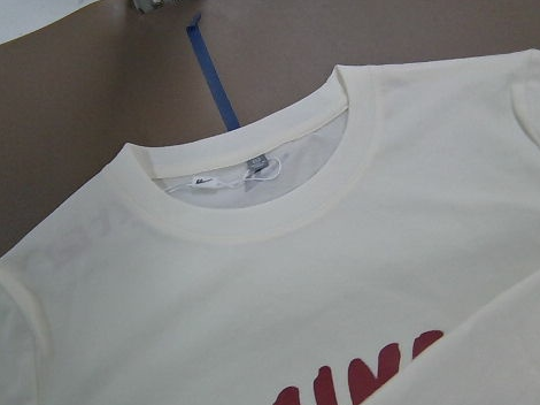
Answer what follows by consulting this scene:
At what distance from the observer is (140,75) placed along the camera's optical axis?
1.385 ft

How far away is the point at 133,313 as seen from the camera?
34.5 centimetres

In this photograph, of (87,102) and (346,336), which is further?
(87,102)

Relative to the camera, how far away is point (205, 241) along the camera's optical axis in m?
0.362

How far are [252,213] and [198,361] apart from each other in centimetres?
10.5

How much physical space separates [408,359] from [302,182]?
0.446ft

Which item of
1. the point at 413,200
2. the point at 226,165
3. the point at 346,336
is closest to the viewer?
the point at 346,336

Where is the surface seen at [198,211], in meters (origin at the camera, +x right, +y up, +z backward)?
(-0.050, -0.006, -0.372)

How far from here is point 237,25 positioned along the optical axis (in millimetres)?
434

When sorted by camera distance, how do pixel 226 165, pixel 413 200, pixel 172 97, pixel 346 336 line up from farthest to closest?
pixel 172 97 > pixel 226 165 > pixel 413 200 > pixel 346 336

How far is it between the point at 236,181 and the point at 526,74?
0.225 m

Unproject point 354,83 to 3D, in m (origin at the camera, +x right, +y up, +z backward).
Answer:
(0.063, 0.088, -0.400)

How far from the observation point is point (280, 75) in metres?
0.412

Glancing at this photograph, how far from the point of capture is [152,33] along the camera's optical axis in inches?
17.19

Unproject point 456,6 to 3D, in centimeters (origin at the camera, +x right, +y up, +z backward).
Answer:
(14.6, 15.3, -42.3)

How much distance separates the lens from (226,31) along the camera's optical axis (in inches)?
17.04

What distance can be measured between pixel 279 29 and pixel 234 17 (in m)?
0.039

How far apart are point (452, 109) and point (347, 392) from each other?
0.692 feet

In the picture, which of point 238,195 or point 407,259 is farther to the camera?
point 238,195

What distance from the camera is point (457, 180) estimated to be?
364 mm

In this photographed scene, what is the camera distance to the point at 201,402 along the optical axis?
1.047ft

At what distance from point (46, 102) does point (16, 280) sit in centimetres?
14.5

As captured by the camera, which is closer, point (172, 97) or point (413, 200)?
point (413, 200)
